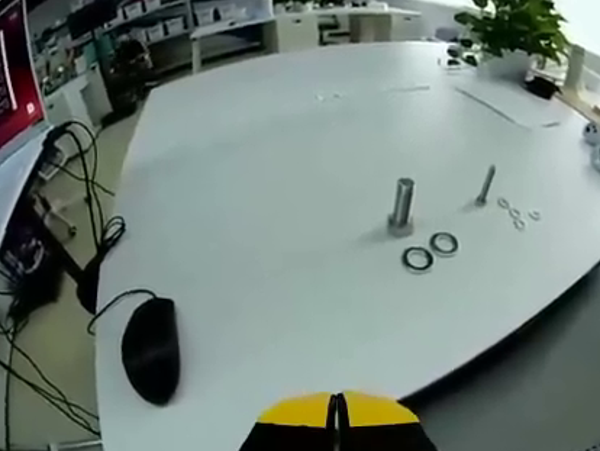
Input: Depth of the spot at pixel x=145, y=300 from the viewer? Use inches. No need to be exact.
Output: Approx. 12 inches
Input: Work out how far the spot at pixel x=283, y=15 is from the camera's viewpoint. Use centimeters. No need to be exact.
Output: Approx. 247 centimeters
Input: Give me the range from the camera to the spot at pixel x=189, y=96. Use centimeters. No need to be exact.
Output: Approx. 83 centimeters
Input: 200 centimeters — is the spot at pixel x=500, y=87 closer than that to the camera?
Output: Yes
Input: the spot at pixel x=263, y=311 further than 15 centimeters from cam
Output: Yes
